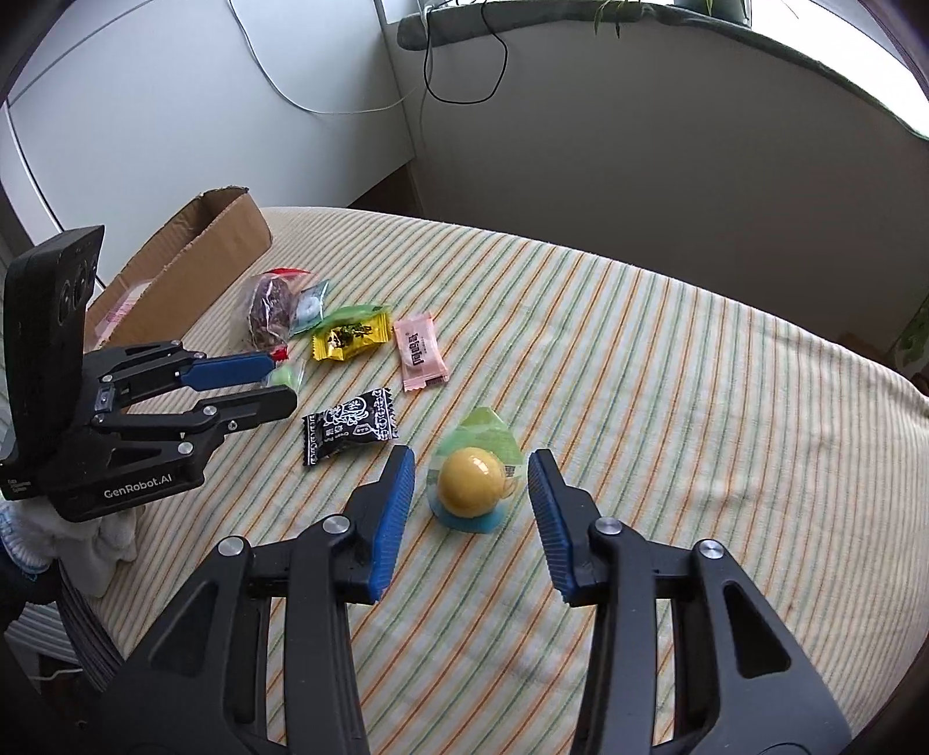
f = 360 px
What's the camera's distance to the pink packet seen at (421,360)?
Roughly 17.9 cm.
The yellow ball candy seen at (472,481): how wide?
2.6 cm, roughly.
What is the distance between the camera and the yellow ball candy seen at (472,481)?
Around 12.7 cm.
